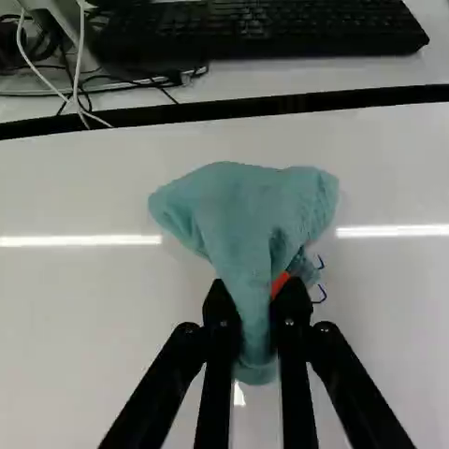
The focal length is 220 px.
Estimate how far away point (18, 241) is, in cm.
23.8
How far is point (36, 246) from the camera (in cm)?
23.5
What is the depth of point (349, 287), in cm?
20.4
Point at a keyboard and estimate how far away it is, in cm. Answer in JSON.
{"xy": [215, 28], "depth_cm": 29.0}
